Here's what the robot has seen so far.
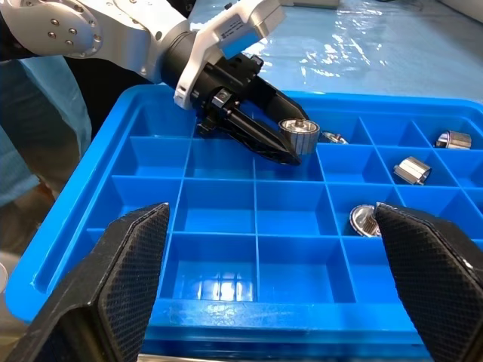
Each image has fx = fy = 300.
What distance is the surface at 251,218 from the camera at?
23.8 cm
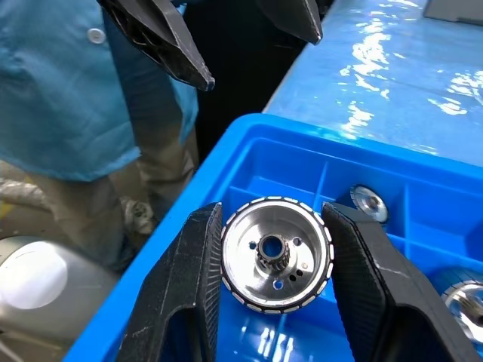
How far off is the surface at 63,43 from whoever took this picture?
37.7 cm
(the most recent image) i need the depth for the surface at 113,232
74.1 cm
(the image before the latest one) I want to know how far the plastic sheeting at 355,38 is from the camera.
59.3 cm
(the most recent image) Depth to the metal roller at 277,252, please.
9.0 cm
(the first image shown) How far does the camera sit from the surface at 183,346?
14.8 cm
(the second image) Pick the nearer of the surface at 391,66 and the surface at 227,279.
the surface at 227,279
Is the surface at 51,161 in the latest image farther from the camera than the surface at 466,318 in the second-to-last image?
yes
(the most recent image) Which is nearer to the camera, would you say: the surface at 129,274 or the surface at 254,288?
the surface at 254,288
